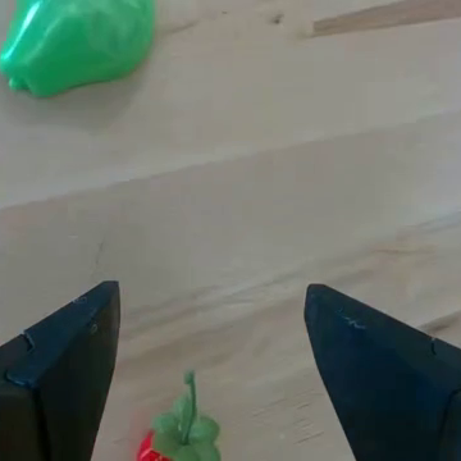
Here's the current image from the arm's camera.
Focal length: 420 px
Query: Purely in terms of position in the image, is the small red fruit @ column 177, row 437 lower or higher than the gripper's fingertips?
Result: lower
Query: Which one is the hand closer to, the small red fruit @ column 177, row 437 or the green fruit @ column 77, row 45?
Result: the small red fruit
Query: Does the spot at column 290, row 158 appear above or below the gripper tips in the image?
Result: above
